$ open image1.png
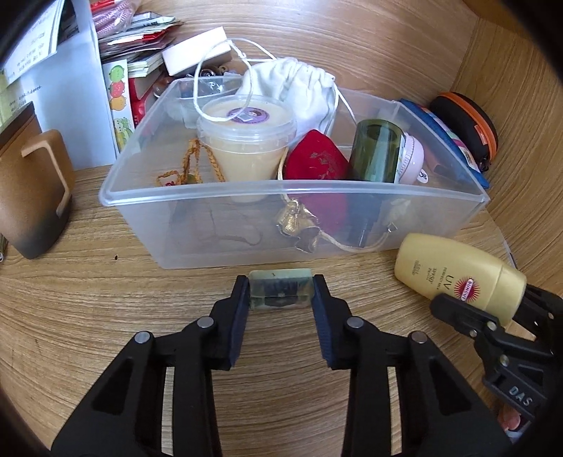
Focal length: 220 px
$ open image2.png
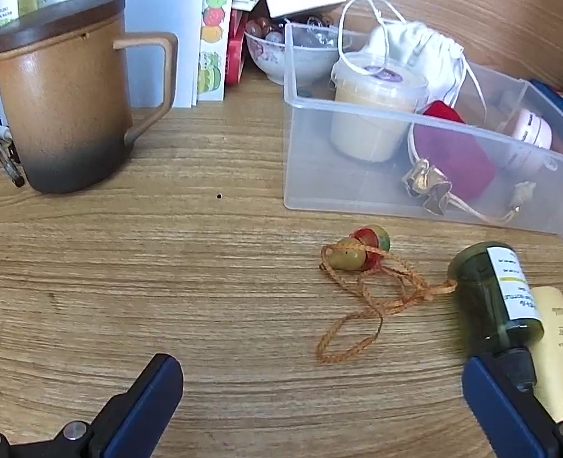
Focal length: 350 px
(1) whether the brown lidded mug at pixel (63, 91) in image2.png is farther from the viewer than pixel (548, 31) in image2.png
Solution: no
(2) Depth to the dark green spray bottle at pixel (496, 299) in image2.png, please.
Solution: 13.1cm
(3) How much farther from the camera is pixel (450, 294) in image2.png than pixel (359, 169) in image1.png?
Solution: 3.1cm
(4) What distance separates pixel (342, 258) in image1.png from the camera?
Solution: 15.5cm
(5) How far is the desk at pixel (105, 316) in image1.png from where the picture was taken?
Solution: 9.7cm
